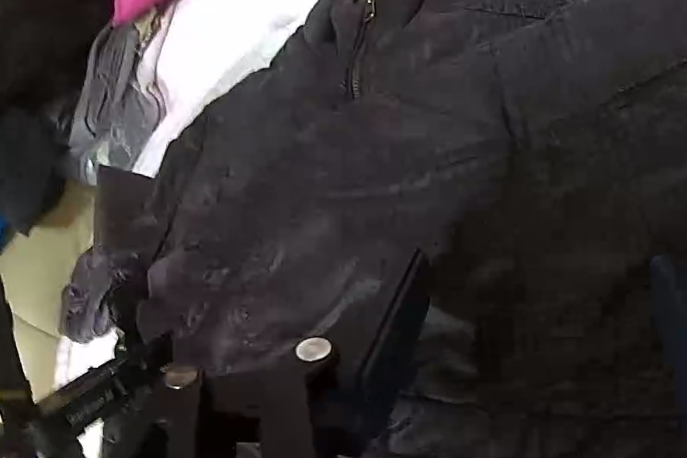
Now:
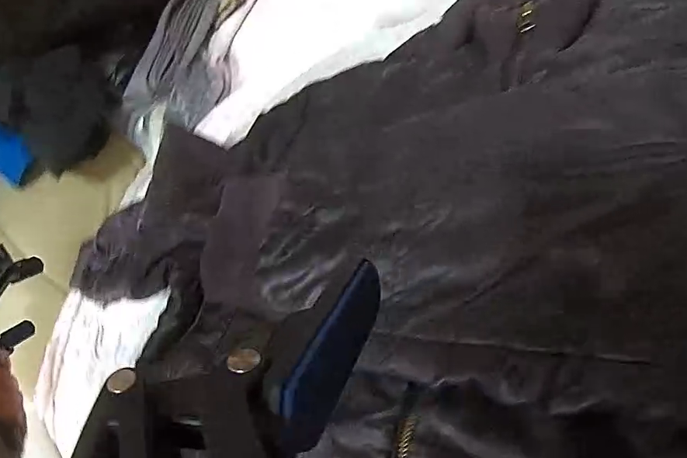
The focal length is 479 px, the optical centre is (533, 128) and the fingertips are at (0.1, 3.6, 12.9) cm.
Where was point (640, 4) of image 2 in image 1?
out of view
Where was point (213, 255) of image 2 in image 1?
[152, 288]
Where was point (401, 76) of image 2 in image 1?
[273, 86]
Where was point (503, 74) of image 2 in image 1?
[347, 75]
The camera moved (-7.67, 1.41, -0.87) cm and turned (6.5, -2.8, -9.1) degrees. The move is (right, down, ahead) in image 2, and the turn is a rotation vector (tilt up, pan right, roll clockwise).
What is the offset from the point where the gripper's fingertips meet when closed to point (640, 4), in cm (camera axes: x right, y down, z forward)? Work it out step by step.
Match in image 1: out of view, so can't triangulate
Depth by eye ≈ 29.1 cm
Right of the camera ≈ 6.8 cm
Down from the camera ≈ -7.8 cm
Offset = (right, down, depth) - fingertips = (6.8, -7.8, 29.1) - (0.1, 3.6, 12.9) = (6.7, -11.4, 16.2) cm
Between the fingers? no
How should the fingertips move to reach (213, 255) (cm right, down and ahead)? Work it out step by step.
Match in image 1: (152, 288)
Lens distortion: too large to triangulate
Depth by eye ≈ 26.8 cm
Right of the camera ≈ -22.1 cm
Down from the camera ≈ 8.8 cm
Offset = (right, down, depth) - fingertips = (-22.1, 8.8, 26.8) - (0.1, 3.6, 12.9) = (-22.2, 5.2, 13.9) cm
Between the fingers? no
